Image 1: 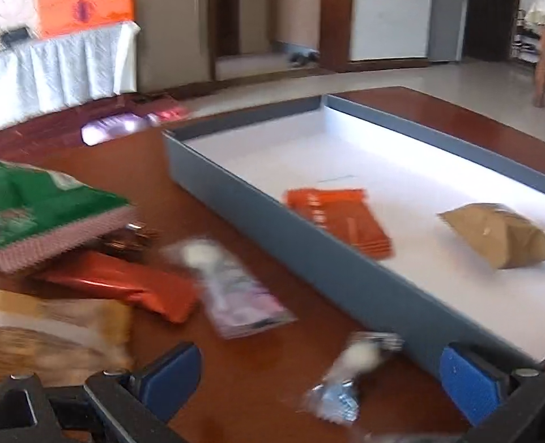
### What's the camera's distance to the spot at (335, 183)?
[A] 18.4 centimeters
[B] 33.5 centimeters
[B]

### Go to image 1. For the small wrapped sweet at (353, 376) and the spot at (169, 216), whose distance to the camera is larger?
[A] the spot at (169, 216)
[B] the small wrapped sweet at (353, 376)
[A]

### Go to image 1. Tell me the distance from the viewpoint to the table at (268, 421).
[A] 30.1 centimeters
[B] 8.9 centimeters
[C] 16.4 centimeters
[C]

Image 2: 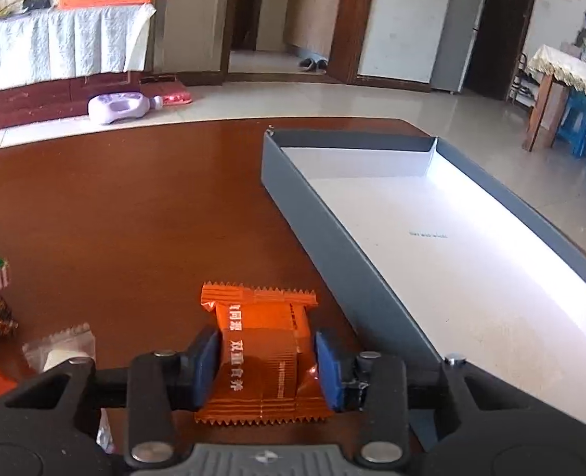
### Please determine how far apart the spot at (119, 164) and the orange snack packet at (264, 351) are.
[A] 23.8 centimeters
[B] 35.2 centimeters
[A]

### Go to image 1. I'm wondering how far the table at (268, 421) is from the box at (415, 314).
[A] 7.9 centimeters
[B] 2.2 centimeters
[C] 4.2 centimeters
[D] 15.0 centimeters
[A]

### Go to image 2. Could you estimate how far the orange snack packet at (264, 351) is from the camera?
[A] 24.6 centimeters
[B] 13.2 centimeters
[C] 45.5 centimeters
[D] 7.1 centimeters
[B]

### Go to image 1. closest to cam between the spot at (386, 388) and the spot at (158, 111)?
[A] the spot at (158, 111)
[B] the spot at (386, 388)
[B]

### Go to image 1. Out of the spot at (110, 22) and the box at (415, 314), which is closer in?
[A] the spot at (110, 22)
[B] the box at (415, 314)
[B]

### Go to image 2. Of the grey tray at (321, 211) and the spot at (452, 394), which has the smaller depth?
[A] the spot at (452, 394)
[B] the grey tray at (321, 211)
[A]

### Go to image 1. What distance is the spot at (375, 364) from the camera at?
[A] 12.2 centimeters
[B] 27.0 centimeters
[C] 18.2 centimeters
[C]

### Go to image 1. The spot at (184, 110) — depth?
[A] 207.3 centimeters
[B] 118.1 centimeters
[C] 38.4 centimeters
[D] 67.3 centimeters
[A]

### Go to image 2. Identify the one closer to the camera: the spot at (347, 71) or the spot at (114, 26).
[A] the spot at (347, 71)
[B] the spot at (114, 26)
[B]

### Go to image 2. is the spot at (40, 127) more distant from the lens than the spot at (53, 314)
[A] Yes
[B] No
[A]

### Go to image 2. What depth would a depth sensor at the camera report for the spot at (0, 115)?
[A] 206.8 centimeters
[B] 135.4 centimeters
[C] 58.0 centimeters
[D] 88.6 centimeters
[B]

